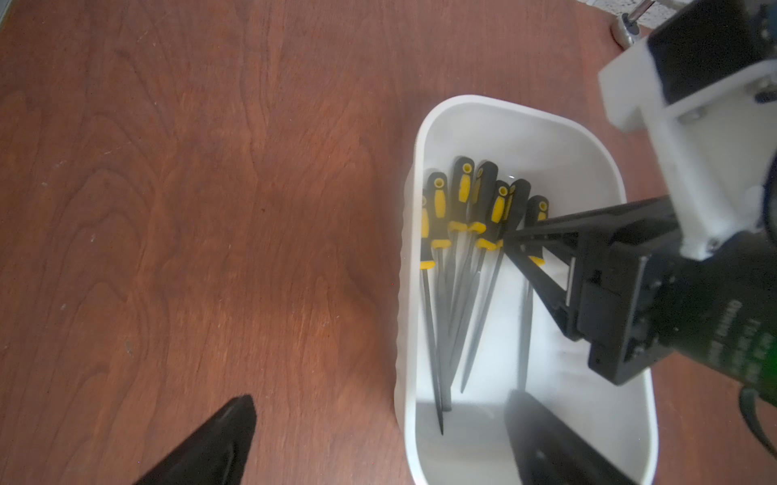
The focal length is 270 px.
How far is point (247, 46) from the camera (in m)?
0.237
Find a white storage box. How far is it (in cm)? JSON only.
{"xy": [538, 145], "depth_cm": 22.7}
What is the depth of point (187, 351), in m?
0.182
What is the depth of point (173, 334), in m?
0.182
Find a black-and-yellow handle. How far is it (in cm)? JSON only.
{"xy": [438, 180], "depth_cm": 23.8}
